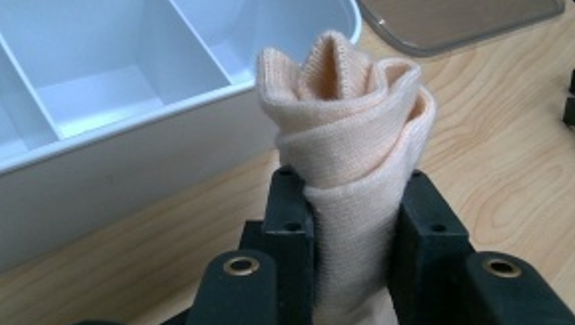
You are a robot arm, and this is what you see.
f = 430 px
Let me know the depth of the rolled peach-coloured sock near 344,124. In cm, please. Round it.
8 centimetres

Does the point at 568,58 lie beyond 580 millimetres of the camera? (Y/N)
N

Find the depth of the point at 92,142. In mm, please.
109 millimetres

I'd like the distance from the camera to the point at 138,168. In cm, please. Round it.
14 centimetres

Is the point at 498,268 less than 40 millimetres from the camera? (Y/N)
N

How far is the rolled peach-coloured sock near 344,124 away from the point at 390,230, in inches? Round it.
1 inch

